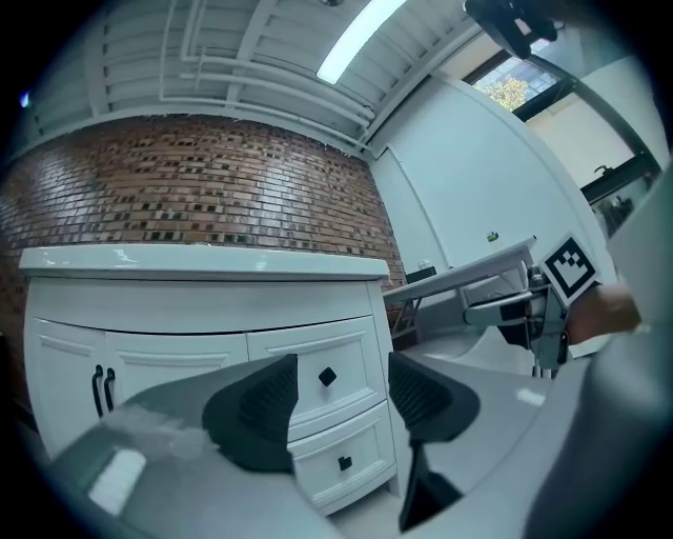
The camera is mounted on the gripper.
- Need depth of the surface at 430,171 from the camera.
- The depth is 52.7 inches.
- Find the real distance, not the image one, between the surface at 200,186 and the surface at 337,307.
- Estimated: 43.1 inches.
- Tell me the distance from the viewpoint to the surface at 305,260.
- It's 12.7 inches away.
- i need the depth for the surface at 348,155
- Estimated at 70.5 inches.
